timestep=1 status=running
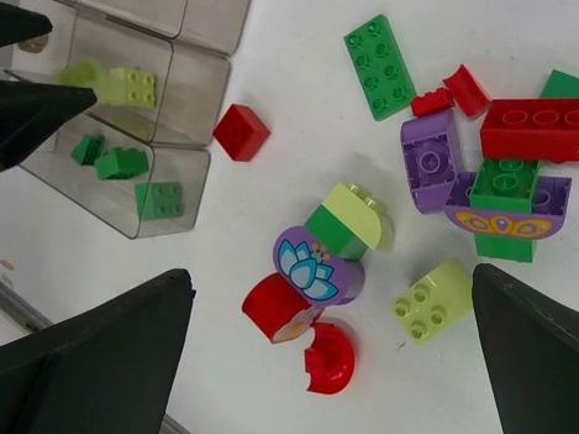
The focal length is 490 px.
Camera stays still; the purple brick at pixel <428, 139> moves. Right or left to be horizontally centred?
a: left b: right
a: left
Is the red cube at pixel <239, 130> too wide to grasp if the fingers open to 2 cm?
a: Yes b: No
a: Yes
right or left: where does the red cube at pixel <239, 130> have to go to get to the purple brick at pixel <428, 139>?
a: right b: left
a: right
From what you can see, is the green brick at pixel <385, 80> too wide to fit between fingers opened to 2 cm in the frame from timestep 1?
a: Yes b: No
a: Yes
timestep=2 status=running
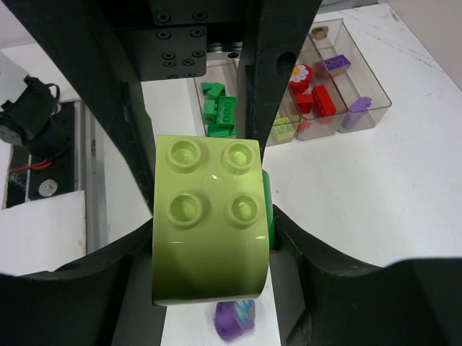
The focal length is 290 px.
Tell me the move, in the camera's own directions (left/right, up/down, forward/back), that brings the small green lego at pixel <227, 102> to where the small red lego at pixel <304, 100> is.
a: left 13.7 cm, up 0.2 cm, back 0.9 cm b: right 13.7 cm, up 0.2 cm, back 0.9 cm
b: right 13.7 cm, up 0.2 cm, back 0.9 cm
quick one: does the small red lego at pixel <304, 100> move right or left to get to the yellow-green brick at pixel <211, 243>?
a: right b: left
b: left
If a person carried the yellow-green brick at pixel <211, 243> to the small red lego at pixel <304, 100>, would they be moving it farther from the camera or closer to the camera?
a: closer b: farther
b: farther
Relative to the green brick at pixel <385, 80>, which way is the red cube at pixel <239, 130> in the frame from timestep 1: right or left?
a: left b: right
a: left
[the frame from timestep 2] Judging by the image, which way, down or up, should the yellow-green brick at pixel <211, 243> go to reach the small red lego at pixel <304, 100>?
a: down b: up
b: up
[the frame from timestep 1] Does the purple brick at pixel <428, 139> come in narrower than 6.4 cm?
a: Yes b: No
a: Yes
